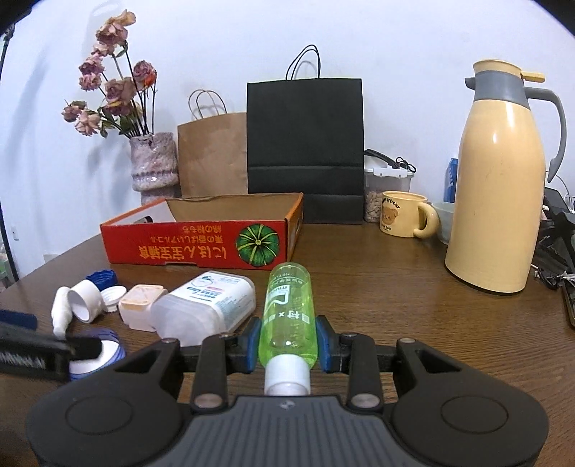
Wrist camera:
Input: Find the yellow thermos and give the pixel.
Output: (500, 194)
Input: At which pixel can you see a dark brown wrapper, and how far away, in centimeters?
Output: dark brown wrapper not visible
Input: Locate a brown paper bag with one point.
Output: (212, 155)
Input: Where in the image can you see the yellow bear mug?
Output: (406, 219)
